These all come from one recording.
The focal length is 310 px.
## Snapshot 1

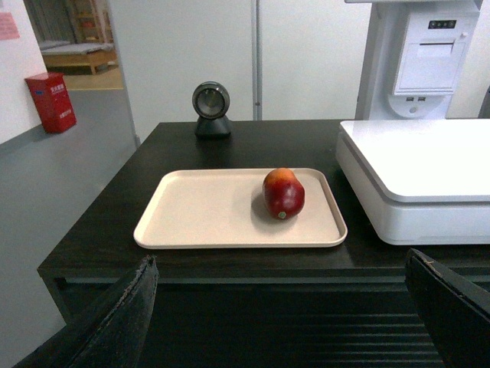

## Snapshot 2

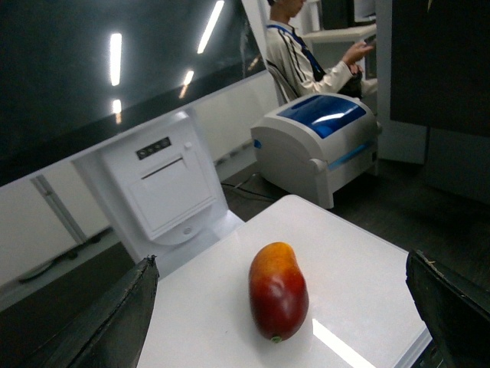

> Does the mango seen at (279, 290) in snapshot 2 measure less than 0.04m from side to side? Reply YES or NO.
NO
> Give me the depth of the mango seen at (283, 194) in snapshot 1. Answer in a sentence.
The camera is 0.446m from the mango seen at (283, 194) in snapshot 1.
